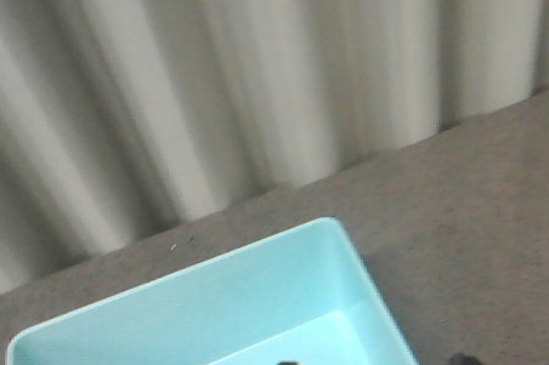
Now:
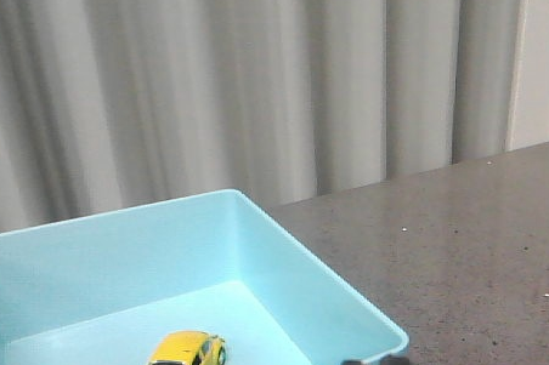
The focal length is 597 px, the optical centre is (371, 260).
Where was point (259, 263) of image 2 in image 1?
[367, 323]
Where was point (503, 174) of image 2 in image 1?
out of view
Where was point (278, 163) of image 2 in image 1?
[392, 95]
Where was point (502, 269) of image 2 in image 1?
out of view
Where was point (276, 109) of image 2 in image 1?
[387, 28]
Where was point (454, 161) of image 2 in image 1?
out of view
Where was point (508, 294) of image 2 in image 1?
out of view
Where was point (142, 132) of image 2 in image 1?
[219, 89]
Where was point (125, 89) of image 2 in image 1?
[189, 42]
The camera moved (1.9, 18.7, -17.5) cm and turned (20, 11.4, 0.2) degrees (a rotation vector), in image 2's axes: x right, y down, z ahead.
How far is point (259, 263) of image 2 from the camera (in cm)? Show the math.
In image 1: (367, 323)
Lens distortion: small
Corrected for the turn = (367, 323) rotated by (-20, -11.4, -0.2) degrees = (239, 557)
Shift in y = 557 - 263 = 294 px
Pixels from centre = 557 - 260 = 297 px
Depth = (focal length * move down - pixels from centre * move ahead) / shift = (597 * 18.7 - 297 * (-17.5)) / 294 = (11163.9 - (-5197.5)) / 294 = 16361.4 / 294 = 55.7 cm
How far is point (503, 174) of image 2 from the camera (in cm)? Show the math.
In image 1: out of view, so can't triangulate
Estimated depth ~ 93.2 cm
